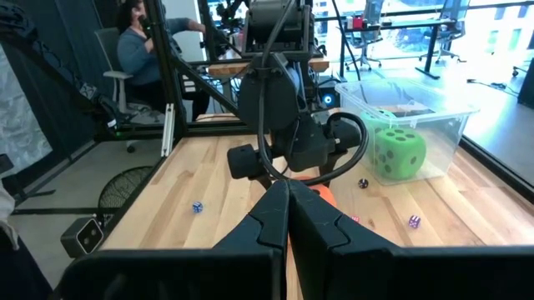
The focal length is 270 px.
Input: How far forward, along the gripper's axis, is the green die seen at (399,151) from the tips of the jaws (centimeters)? Just the number.
Output: 36.4
Input: How far does the TCP still need to travel forward to reach the level of the tiny purple die seen at (414,221) (centimeters)? Just the number.
Output: 26.5
Input: How should I move, left or right, to get my gripper in line with the tiny purple die seen at (414,221)?
Output: right
Input: Measure the sideways offset of the green die seen at (399,151) from the jaws. Measure in centimeters. Just the number. Count right as positive.
Output: 23.2
